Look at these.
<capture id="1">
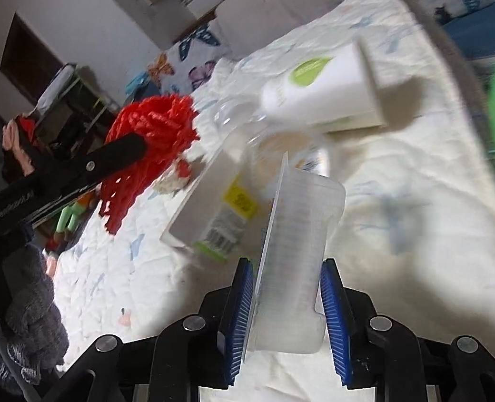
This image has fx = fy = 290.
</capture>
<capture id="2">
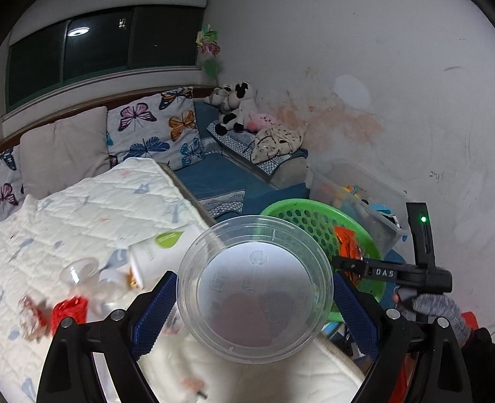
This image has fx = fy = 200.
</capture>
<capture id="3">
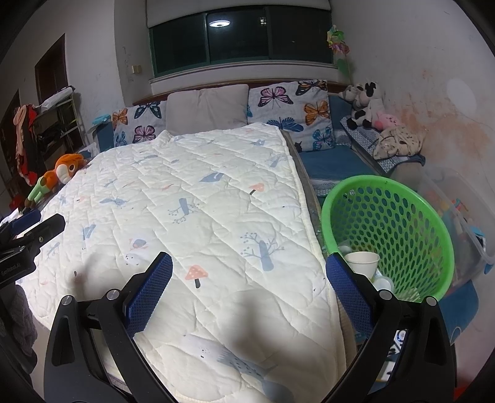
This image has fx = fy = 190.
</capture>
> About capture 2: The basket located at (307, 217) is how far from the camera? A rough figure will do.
Approx. 45 centimetres
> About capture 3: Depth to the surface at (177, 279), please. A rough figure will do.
Approx. 20 centimetres
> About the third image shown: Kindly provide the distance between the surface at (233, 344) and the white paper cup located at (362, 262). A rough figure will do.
Approx. 27 centimetres
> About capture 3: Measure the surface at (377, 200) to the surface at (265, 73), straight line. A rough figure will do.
Approx. 186 centimetres
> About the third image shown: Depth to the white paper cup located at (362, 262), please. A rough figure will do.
Approx. 30 centimetres
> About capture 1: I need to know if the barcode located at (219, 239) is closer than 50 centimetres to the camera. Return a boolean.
True
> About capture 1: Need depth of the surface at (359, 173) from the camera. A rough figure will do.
Approx. 20 centimetres
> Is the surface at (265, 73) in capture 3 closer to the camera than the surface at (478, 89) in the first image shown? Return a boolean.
False
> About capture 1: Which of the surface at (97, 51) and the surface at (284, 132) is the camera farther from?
The surface at (97, 51)
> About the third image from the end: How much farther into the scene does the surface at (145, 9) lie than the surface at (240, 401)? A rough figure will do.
Approx. 138 centimetres
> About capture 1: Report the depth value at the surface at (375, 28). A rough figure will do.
Approx. 33 centimetres
